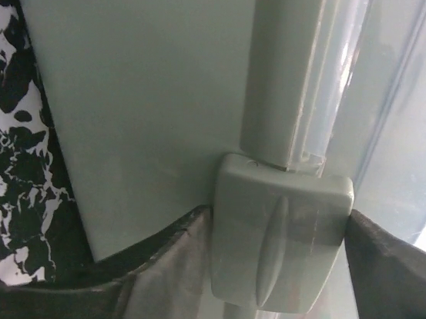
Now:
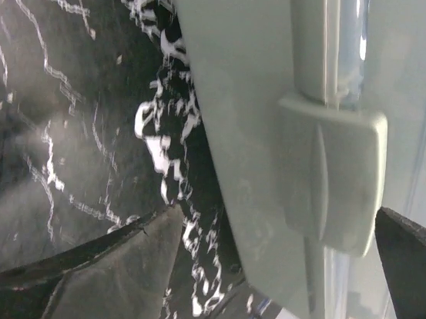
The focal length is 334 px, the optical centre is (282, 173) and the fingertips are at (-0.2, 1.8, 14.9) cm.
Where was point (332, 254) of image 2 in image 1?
[263, 317]
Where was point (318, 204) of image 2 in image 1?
[267, 273]
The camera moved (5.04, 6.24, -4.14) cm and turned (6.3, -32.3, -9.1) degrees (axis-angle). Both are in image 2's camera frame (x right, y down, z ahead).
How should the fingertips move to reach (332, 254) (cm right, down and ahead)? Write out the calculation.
Same point in image 1: (263, 317)
Lens distortion: small
Corrected for the turn = (263, 317) rotated by (-6.3, 32.3, 9.1) degrees = (439, 396)
Parallax in y = 396 - 254 = 142 px
Pixels from centre = 396 - 173 = 223 px
Depth = (focal length × move down - pixels from centre × move ahead) / parallax = (334 × 6.24 - 223 × (-4.14)) / 142 = (2084.16 - (-923.22)) / 142 = 3007.38 / 142 = 21.2 cm
Right of the camera = (x - centre x) × depth / focal length = (332 - 282) × 21.2 / 334 = 3.2 cm
Down from the camera = (y - centre y) × depth / focal length = (254 - 173) × 21.2 / 334 = 5.1 cm
Offset = (right, down, depth) - fingertips = (3.2, 5.1, 21.2) - (-0.2, 1.8, 14.9) = (3.4, 3.3, 6.3) cm
Between the fingers? no
